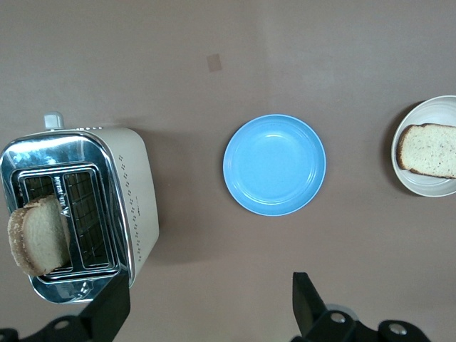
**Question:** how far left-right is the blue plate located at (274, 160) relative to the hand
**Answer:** Right by 9.7 cm.

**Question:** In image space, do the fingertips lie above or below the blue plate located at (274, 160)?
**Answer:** Below.

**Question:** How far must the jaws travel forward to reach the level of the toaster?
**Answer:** 20.4 cm.

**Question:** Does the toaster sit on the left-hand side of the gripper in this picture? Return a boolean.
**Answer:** True

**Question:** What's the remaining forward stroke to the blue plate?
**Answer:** 38.8 cm.

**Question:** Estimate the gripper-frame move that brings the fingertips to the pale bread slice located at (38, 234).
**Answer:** Left by 23.8 cm, down by 3.3 cm, forward by 18.8 cm.

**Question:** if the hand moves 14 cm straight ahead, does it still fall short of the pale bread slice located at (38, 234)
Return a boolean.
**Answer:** True

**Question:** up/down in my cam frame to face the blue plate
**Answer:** Up.

